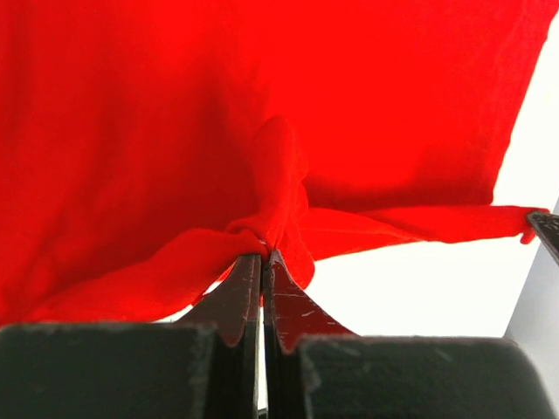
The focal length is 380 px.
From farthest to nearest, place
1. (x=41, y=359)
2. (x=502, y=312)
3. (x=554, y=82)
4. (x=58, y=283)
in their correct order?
(x=502, y=312), (x=554, y=82), (x=58, y=283), (x=41, y=359)

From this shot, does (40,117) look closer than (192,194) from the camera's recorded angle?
Yes

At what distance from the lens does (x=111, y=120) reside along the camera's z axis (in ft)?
0.78

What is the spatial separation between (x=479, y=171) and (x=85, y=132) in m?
0.46

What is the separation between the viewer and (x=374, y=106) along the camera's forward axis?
1.192ft

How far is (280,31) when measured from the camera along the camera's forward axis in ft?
0.94

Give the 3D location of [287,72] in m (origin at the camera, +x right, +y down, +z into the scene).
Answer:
(0.006, -0.109, 0.303)

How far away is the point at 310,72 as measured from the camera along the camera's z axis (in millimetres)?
314

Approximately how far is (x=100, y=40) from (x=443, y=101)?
0.35 m

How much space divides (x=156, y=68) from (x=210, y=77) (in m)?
0.04

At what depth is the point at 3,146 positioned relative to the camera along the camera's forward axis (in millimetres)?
211

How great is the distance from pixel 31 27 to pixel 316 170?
23.6 centimetres

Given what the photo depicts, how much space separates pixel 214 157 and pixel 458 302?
46.8 cm

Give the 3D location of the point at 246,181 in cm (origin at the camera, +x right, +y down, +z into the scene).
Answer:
(-2.7, -2.3, 31.0)

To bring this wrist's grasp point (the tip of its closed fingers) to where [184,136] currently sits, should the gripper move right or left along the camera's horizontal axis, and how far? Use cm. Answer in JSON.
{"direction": "left", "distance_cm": 6.1}

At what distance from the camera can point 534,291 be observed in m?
0.74

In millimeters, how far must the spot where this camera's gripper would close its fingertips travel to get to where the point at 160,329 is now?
116

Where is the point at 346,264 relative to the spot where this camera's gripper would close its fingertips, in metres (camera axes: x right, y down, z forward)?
(0.080, 0.040, 0.265)

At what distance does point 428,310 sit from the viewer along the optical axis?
540 mm

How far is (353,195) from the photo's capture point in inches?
15.19

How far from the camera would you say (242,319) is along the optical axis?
8.0cm

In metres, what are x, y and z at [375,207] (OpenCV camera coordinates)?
(0.101, -0.002, 0.408)

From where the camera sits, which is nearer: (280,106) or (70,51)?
(70,51)

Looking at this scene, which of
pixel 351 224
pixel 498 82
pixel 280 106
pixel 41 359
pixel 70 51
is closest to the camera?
pixel 41 359

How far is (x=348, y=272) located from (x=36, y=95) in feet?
1.09

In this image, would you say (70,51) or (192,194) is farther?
(192,194)

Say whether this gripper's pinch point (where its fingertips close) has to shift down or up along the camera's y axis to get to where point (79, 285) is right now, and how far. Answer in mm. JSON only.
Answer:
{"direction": "down", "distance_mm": 34}
